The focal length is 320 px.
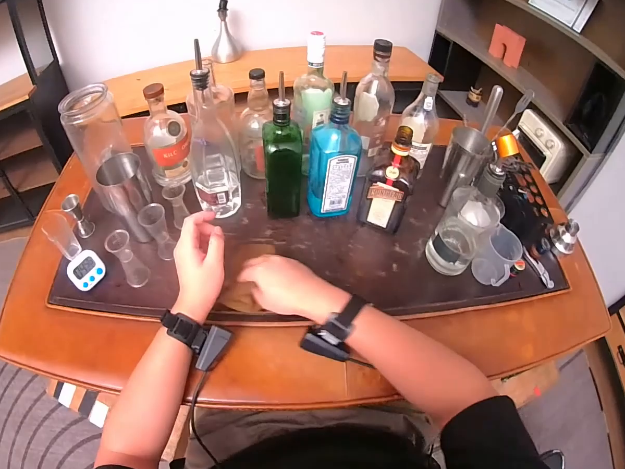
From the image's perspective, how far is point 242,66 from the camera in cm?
135.9

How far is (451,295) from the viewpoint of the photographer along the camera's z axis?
53.8 centimetres

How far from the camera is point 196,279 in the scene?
40.4 centimetres

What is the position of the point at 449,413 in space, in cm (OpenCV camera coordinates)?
(17.4, 22.0, 32.7)

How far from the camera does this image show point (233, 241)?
57.2 cm

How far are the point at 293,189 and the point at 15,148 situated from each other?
156.6 cm

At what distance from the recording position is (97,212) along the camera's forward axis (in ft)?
1.953

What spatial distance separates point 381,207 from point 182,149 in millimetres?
393

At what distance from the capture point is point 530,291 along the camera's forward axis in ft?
1.776

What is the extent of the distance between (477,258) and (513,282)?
0.100 metres

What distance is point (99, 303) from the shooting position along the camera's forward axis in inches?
19.03

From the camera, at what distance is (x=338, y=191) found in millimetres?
567

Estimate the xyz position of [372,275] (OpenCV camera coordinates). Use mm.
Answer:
(105, 73, 556)

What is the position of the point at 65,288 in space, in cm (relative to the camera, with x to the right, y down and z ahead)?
(-46.3, 11.1, 46.9)

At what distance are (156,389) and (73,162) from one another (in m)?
0.645

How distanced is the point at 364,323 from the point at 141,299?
1.346ft

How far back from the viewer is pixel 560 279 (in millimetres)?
550

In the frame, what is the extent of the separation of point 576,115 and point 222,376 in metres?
1.406
